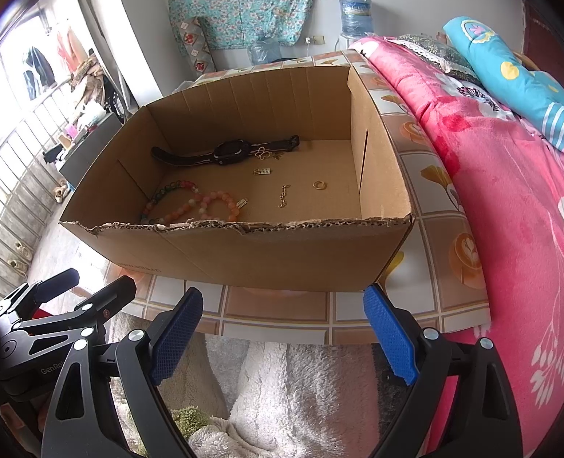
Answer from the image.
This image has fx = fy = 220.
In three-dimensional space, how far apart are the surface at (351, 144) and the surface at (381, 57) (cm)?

41.5 centimetres

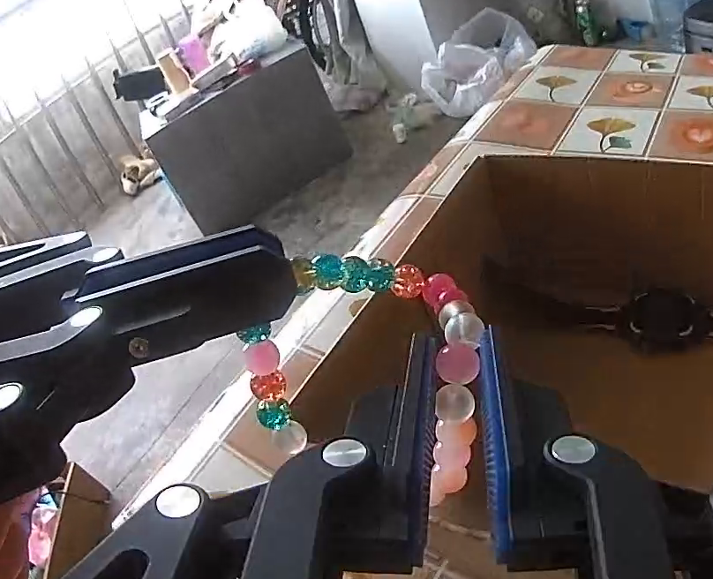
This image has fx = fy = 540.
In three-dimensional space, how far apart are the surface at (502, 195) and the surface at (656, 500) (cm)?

31.6 centimetres

